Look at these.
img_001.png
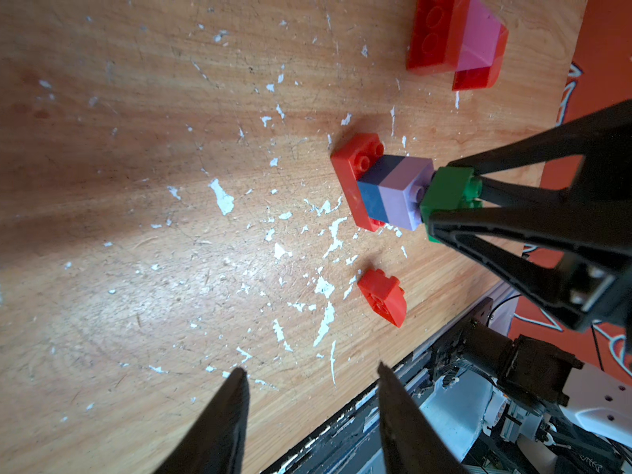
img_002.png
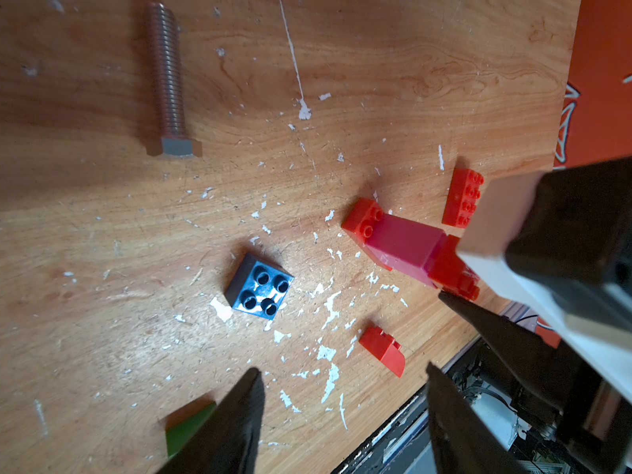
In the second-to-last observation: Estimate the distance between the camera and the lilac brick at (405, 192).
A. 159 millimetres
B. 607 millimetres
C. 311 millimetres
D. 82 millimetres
A
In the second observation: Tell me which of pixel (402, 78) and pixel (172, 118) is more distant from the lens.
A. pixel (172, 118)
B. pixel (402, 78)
B
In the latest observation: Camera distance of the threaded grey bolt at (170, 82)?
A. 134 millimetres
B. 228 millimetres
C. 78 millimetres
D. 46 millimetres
A
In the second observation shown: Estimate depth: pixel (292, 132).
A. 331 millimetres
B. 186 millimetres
B
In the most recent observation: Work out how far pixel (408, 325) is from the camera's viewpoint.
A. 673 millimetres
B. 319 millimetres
B
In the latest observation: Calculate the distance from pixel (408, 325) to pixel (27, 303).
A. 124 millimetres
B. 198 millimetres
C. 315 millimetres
C
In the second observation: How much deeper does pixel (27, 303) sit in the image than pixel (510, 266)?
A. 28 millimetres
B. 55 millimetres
B
